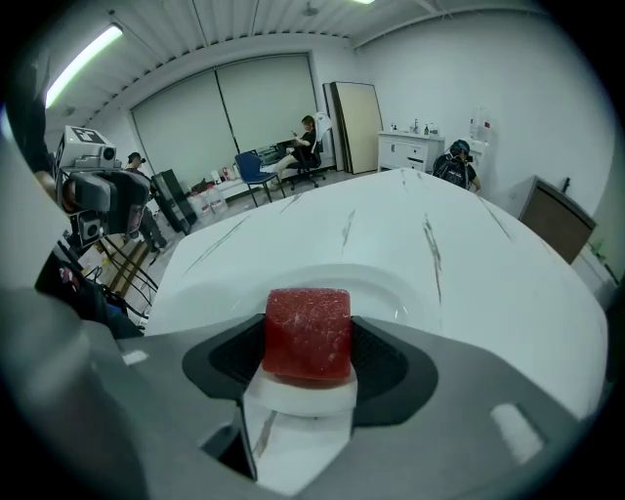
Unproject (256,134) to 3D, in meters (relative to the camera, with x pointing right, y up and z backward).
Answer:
(-1.074, 2.233, -2.447)

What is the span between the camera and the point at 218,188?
103.72 inches

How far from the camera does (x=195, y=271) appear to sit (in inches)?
8.06

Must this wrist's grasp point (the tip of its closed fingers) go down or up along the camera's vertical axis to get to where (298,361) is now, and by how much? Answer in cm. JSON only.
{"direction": "down", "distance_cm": 2.5}

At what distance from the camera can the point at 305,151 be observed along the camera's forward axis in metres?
2.341

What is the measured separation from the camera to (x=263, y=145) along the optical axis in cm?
262.0

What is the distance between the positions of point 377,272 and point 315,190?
0.268 metres

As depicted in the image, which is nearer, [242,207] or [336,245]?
[336,245]

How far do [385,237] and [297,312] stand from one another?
16.5 centimetres

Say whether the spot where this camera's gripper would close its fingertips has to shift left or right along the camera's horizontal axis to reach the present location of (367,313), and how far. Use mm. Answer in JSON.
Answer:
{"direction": "right", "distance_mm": 61}

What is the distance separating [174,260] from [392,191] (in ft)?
1.624

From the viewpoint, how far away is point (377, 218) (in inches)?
9.15

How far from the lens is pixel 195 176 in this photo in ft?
8.054

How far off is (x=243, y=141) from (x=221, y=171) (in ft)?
2.541

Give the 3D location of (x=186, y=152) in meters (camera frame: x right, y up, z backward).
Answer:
(-2.480, 1.856, -2.128)

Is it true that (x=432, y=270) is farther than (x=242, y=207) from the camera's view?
No

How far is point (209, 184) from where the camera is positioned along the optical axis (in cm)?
254.2

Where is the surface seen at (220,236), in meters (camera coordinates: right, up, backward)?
(-0.181, 0.017, -0.270)

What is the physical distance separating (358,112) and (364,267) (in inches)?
136.72

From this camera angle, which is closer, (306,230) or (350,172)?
(306,230)

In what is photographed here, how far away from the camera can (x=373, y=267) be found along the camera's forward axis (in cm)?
16.3

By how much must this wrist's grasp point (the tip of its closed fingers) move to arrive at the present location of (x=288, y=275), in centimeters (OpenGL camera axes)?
(-1.9, 1.6, -6.8)

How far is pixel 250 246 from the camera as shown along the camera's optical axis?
22.9 centimetres

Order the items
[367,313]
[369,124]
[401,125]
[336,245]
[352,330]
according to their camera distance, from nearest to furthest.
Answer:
[352,330] → [367,313] → [336,245] → [401,125] → [369,124]

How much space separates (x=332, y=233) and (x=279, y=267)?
0.092m

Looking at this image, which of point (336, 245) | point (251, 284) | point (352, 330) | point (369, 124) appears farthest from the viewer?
point (369, 124)

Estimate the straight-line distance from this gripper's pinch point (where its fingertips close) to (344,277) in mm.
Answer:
71
